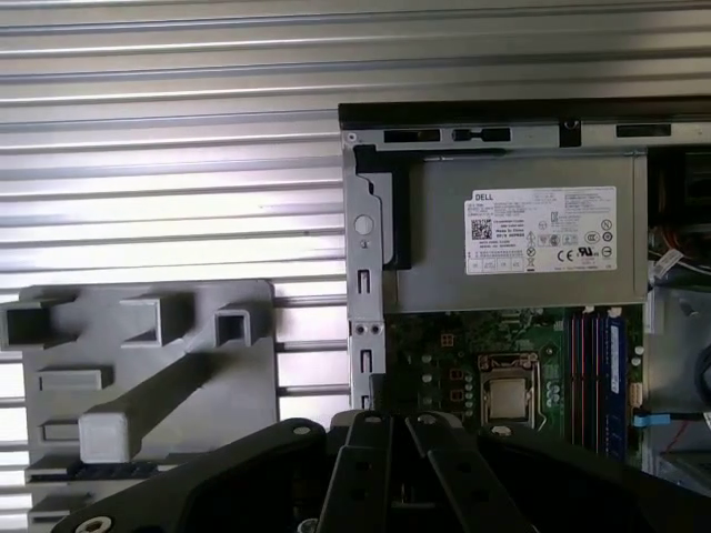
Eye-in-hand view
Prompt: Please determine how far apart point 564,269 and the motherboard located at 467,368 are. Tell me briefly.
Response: Roughly 168 millimeters.

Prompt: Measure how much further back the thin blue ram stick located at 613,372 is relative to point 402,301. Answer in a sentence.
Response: I'd say 128 millimeters.

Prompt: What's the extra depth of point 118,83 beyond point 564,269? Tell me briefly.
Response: Around 144 millimeters deeper.

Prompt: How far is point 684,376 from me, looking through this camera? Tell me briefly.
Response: 386 millimeters or so.

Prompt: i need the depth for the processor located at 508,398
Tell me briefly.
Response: Depth: 367 millimeters.

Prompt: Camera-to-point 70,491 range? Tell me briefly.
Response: Depth: 379 millimeters.

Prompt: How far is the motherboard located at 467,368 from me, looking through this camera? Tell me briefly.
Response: Maybe 368 millimeters.

